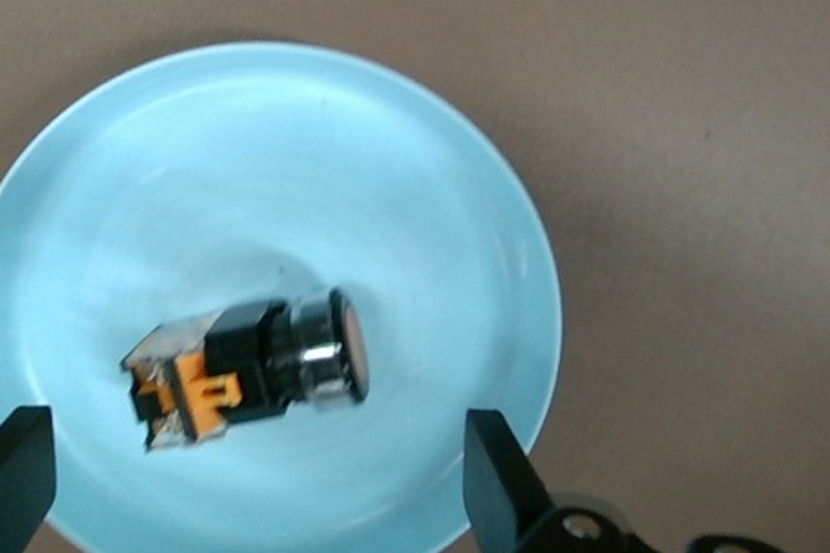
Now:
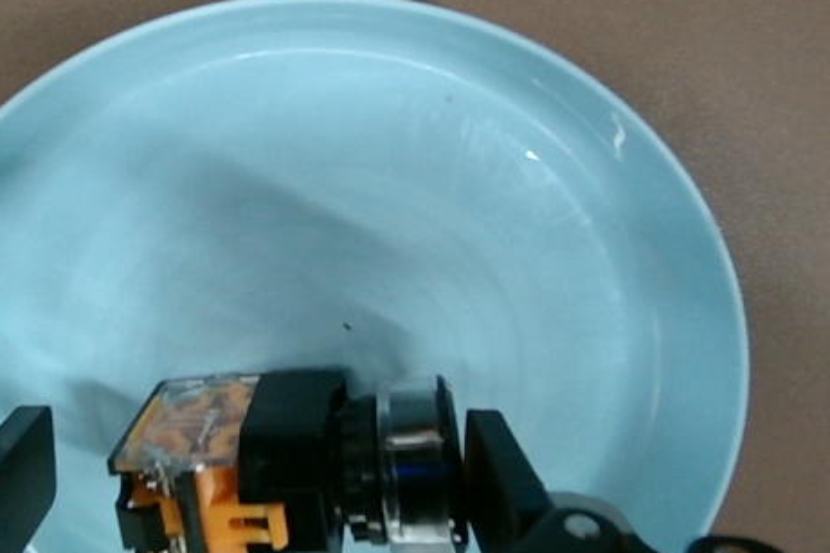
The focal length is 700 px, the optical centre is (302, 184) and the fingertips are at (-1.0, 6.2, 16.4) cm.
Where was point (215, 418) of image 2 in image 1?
[191, 334]
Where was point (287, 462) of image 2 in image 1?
[235, 348]
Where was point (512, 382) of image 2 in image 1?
[406, 299]
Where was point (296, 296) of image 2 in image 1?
[243, 251]
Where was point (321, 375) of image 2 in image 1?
[264, 303]
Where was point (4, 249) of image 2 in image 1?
[45, 238]
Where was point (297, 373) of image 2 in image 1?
[248, 305]
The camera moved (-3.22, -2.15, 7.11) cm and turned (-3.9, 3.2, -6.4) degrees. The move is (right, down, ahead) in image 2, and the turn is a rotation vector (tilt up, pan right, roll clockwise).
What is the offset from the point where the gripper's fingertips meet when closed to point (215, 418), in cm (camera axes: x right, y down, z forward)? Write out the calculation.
Same point in image 1: (191, 334)
Lens distortion: small
With the camera's turn undone = (191, 334) rotated by (3.9, -3.2, 6.4) degrees = (139, 271)
Disparity in y = 271 − 418 = -147 px
Pixels from centre = 271 − 184 = 87 px
Depth = (focal length × move down − pixels from centre × move ahead) / disparity = (700 × (-2.15) − 87 × 7.11) / (-147) = (-1505 − 618.57) / (-147) = -2123.57 / (-147) = 14.4 cm
Right of the camera = (x − centre x) × depth / focal length = (215 − 302) × 14.4 / 700 = -1.8 cm
Down from the camera = (y − centre y) × depth / focal length = (418 − 184) × 14.4 / 700 = 4.8 cm
Offset = (right, down, depth) − fingertips = (-1.8, 4.8, 14.4) − (-1.0, 6.2, 16.4) = (-0.8, -1.4, -2.0) cm
Between the fingers? maybe
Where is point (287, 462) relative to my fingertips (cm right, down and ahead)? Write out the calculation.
Same point in image 1: (235, 348)
Lens distortion: small
With the camera's turn undone = (235, 348) rotated by (3.9, -3.2, 6.4) degrees = (181, 289)
Disparity in y = 289 − 462 = -173 px
Pixels from centre = 289 − 184 = 105 px
Depth = (focal length × move down − pixels from centre × move ahead) / disparity = (700 × (-2.15) − 105 × 7.11) / (-173) = (-1505 − 746.55) / (-173) = -2251.55 / (-173) = 13.0 cm
Right of the camera = (x − centre x) × depth / focal length = (287 − 302) × 13.0 / 700 = -0.3 cm
Down from the camera = (y − centre y) × depth / focal length = (462 − 184) × 13.0 / 700 = 5.2 cm
Offset = (right, down, depth) − fingertips = (-0.3, 5.2, 13.0) − (-1.0, 6.2, 16.4) = (0.7, -1.0, -3.4) cm
Between the fingers? maybe
